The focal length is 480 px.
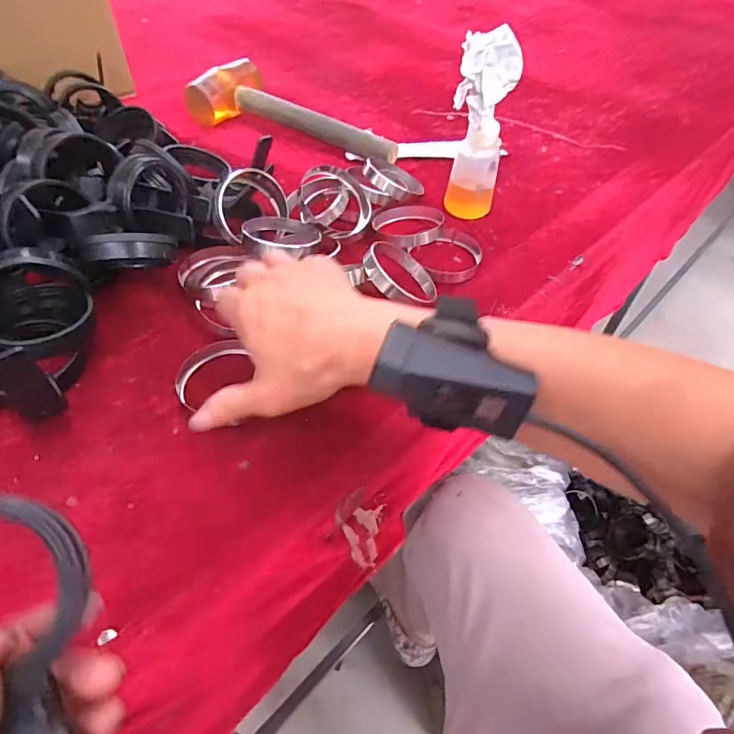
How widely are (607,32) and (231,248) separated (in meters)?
1.048

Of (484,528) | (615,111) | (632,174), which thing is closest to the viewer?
(484,528)

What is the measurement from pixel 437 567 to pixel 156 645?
0.805ft

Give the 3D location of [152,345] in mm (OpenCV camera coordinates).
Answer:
(-172, -17, 387)

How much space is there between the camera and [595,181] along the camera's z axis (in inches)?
23.91

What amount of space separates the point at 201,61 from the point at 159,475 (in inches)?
30.95

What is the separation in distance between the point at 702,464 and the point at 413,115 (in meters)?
0.651

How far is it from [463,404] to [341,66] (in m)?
0.840

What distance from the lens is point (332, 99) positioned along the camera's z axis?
2.427 feet

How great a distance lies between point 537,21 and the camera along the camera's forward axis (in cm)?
108.5

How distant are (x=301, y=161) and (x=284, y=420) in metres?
0.389

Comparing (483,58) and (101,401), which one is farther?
(483,58)

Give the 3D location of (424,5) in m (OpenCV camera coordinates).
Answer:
(0.134, -0.839, 1.125)

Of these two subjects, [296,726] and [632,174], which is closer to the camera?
[632,174]

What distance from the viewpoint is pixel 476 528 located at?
0.410 m

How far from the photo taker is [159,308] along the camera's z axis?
16.08 inches

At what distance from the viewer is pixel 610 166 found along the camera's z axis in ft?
2.065

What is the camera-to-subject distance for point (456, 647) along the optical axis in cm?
38.1

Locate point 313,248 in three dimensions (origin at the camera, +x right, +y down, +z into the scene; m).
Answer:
(-0.048, -0.106, 0.434)

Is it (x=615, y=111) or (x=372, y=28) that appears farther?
(x=372, y=28)

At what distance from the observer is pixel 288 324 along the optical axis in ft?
0.903

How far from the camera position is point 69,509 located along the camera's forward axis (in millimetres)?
300

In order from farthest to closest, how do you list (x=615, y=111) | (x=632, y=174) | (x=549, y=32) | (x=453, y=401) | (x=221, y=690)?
(x=549, y=32), (x=615, y=111), (x=632, y=174), (x=221, y=690), (x=453, y=401)
